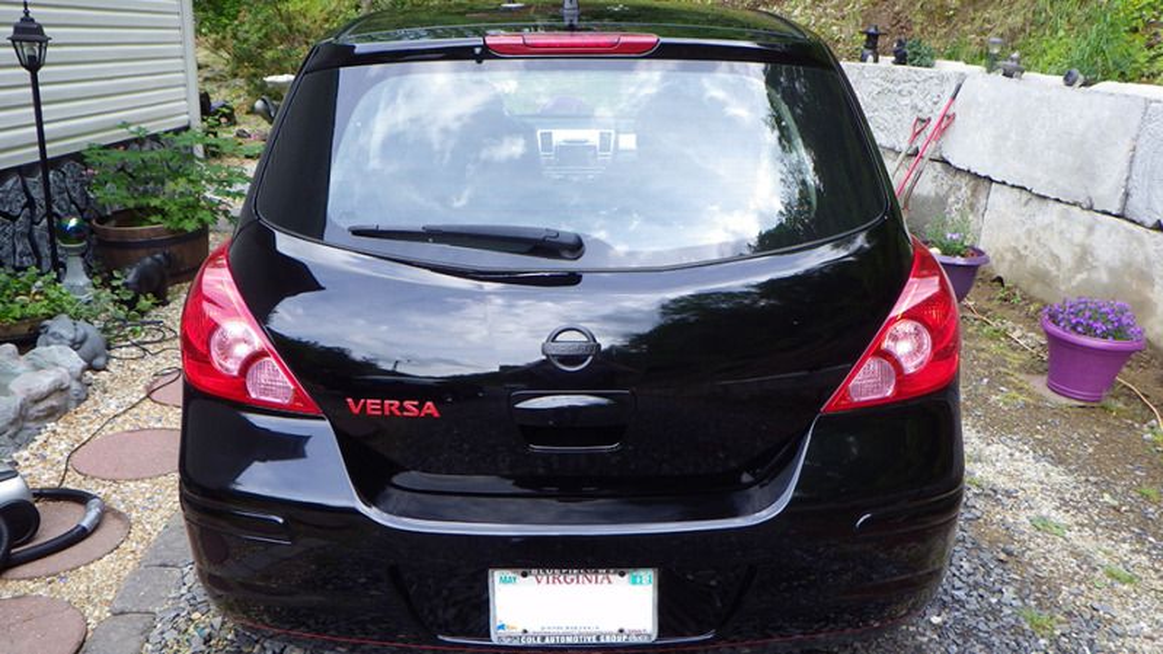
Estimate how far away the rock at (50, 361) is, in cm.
403.3
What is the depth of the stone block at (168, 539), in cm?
285.0
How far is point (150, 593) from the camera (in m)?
2.631
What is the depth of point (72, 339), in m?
4.293
